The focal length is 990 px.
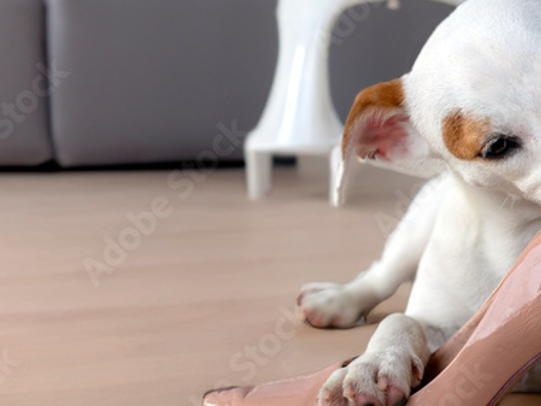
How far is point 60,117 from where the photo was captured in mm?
3122

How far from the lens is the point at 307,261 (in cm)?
172

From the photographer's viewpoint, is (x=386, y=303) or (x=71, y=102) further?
(x=71, y=102)

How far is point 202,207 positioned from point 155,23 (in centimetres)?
97

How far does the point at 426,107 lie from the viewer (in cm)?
82

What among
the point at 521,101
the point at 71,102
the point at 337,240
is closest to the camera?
the point at 521,101

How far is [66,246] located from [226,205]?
0.64m

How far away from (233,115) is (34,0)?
73 cm

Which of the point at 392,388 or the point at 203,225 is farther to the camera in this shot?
the point at 203,225

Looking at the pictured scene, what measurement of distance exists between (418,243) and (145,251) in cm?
72

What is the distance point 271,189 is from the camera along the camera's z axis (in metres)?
2.79

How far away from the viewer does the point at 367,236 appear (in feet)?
6.51

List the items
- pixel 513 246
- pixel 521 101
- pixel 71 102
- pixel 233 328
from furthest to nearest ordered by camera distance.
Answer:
1. pixel 71 102
2. pixel 233 328
3. pixel 513 246
4. pixel 521 101

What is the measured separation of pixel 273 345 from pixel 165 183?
179 centimetres

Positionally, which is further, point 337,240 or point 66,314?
point 337,240

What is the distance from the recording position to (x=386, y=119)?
869mm

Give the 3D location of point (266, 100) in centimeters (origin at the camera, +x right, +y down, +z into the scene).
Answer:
(-1, -34, 328)

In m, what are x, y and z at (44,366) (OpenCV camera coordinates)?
(-0.24, 0.18, 1.10)

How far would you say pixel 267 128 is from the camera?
2599 mm

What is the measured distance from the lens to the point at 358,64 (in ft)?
10.9

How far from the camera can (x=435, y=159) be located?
0.87 metres

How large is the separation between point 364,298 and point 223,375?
0.28m

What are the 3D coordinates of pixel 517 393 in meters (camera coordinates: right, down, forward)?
(0.24, 0.19, 0.98)
